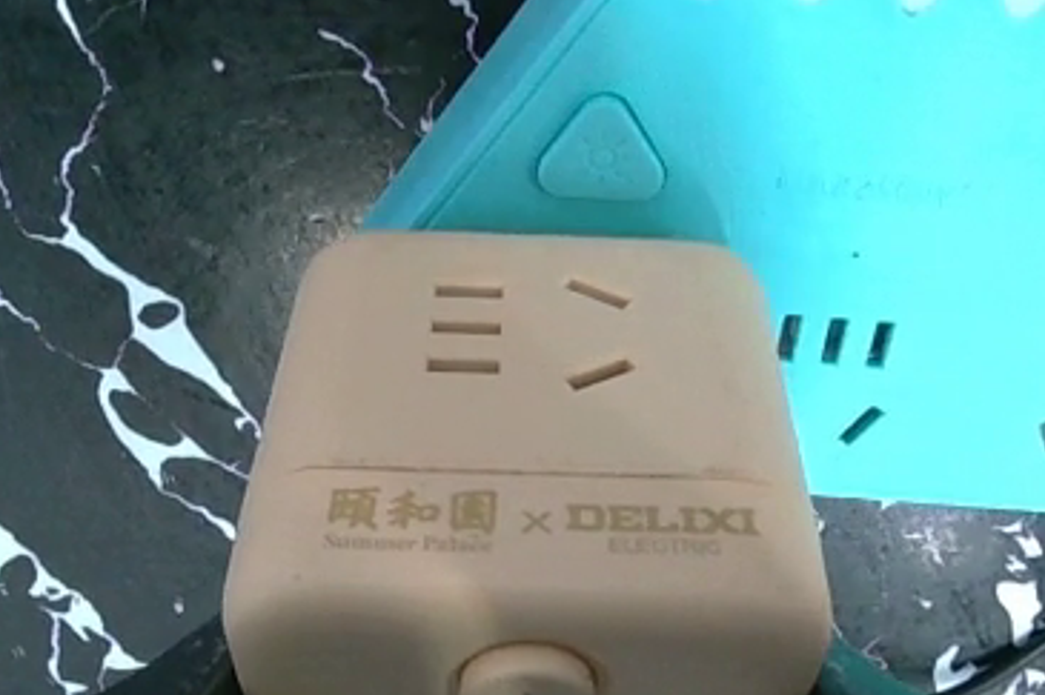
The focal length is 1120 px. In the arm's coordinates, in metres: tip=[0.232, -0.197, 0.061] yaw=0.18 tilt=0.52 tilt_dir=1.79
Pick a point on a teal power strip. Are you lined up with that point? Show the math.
Teal power strip: at (983, 167)
Going straight down, the gripper lands at: (536, 606)
Gap right in the picture ≈ 0.055 m
Gap up in the picture ≈ 0.057 m
Picture right, in the arm's axes = (cos(yaw), sin(yaw)) = (cos(0.18), sin(0.18)) = (0.984, 0.179)
Picture up, in the arm's axes = (-sin(yaw), cos(yaw)) = (-0.179, 0.984)
Move = gap right × picture right + gap up × picture up = 0.055 × (0.984, 0.179) + 0.057 × (-0.179, 0.984) = (0.044, 0.066) m
Goal = tip + move = (0.232, -0.197) + (0.044, 0.066) = (0.276, -0.131) m
Length of the move = √(0.044² + 0.066²) = 0.079 m
Lined up (within 0.02 m)? 0.079 ≥ 0.02, so no
